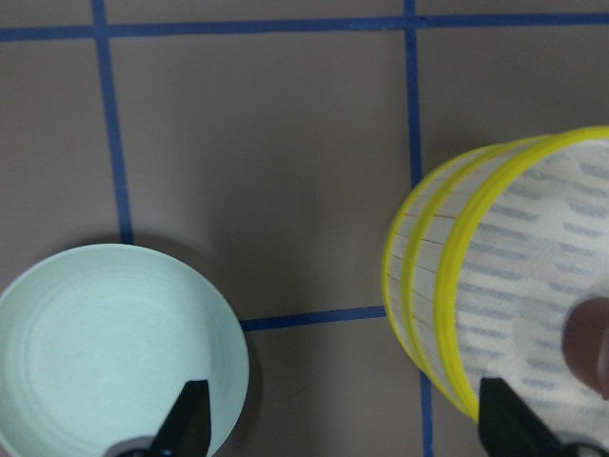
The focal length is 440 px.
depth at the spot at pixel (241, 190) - 14 inches.
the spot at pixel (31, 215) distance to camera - 14 inches.
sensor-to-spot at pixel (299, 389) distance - 15 inches.
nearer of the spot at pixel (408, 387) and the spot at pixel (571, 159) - The spot at pixel (571, 159).
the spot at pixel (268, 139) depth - 14 inches.
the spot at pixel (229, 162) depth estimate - 14 inches.
